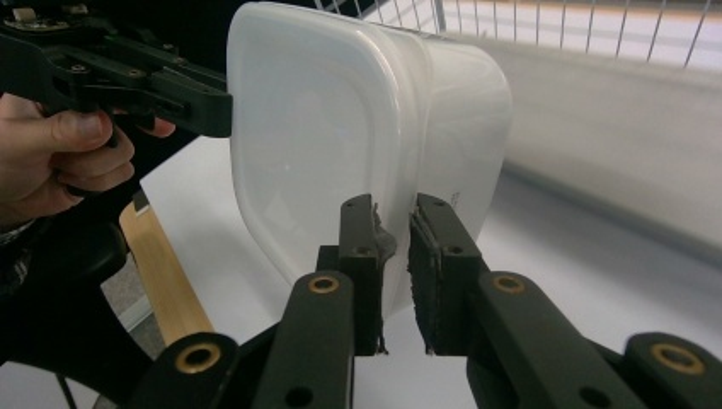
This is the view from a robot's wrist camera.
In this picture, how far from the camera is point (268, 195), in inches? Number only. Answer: 7
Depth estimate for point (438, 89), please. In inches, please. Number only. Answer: 5
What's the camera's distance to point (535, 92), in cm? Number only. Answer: 33
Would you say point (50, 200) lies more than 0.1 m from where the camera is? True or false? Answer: True.
